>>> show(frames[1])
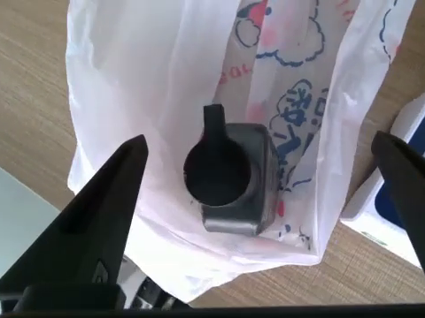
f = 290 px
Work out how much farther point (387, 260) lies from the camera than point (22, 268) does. Around 0.141 meters.
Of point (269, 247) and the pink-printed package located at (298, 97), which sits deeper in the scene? The pink-printed package located at (298, 97).
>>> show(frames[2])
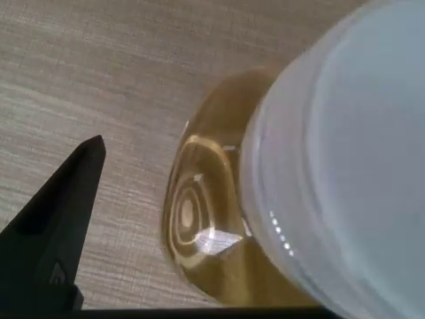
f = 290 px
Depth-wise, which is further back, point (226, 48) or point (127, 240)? Point (226, 48).
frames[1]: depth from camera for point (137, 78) Around 0.251 meters.
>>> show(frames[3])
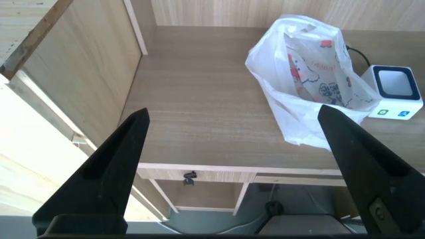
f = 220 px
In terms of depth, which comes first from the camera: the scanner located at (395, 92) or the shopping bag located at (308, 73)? The scanner.
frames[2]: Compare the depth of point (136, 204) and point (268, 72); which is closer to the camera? Point (136, 204).
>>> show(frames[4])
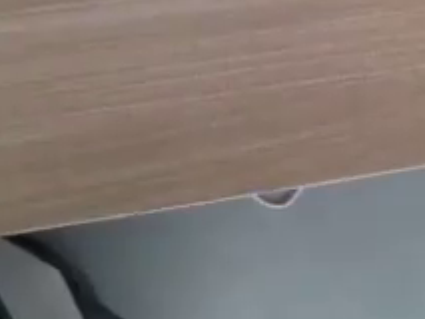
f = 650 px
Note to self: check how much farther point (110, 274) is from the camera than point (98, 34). Around 0.770 meters.
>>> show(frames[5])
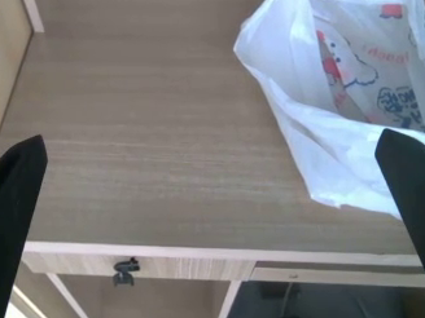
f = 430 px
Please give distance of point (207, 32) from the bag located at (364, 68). Around 0.223 meters.
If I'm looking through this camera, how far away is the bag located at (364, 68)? Around 0.614 meters.
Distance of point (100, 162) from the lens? Around 0.497 meters.
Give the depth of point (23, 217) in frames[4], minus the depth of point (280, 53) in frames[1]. 0.147 meters.
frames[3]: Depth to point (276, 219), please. Around 1.038 meters.
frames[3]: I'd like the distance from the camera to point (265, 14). Around 0.664 meters.
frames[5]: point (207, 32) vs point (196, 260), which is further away Point (207, 32).
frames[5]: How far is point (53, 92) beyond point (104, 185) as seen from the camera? Around 0.073 meters.
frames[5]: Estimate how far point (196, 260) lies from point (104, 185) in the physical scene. Around 0.140 meters.
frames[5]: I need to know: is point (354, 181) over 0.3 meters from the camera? Yes.
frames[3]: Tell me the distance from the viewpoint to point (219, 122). Around 0.508 meters.
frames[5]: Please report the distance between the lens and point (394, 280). Around 0.584 meters.
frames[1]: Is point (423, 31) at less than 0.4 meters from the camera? Yes.
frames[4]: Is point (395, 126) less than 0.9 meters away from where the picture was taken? Yes.
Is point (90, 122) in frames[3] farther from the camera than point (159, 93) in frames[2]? Yes.
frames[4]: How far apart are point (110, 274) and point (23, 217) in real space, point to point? Around 0.786 meters.
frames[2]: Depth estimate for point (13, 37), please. Around 0.207 meters.
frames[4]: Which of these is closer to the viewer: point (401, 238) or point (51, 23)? Point (51, 23).
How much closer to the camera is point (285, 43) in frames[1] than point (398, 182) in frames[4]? 0.972 meters.
